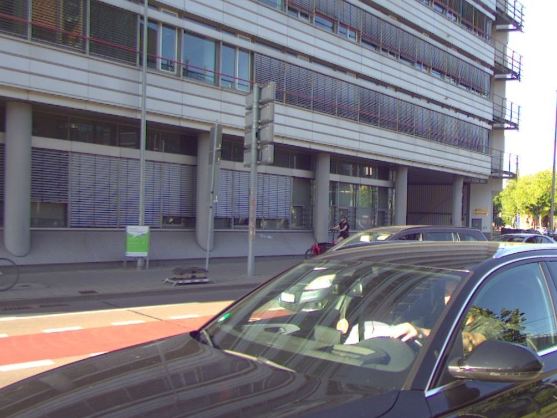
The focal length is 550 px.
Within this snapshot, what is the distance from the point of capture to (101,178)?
1725cm

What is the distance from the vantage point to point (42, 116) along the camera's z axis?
16.2 meters

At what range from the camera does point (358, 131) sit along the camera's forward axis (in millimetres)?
23839

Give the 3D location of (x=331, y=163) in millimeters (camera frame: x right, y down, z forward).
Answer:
(2403, -1956, 24633)

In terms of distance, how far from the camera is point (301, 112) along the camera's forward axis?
21396mm

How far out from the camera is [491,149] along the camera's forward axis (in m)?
36.6

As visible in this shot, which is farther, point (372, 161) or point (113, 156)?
point (372, 161)

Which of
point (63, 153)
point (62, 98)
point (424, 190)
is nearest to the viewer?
point (62, 98)

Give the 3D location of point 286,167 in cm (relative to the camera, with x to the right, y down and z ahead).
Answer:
(37, -161, 2239)

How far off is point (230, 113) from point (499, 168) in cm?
2197

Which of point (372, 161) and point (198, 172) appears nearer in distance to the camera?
point (198, 172)

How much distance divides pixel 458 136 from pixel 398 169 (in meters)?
5.27

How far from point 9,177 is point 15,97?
77.7 inches

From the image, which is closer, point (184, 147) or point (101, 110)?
point (101, 110)

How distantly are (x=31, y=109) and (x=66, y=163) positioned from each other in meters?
1.69

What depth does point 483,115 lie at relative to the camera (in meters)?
32.5

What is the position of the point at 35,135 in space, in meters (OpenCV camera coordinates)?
(-6.67, -1.94, 15.89)

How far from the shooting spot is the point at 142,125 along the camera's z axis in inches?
648

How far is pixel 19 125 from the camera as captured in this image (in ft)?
49.2

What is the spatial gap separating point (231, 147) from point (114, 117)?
4.81m

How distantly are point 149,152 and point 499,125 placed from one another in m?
27.0

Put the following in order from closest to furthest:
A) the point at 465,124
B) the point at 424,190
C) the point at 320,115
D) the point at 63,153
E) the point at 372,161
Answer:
the point at 63,153 < the point at 320,115 < the point at 372,161 < the point at 465,124 < the point at 424,190

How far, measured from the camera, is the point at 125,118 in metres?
17.4
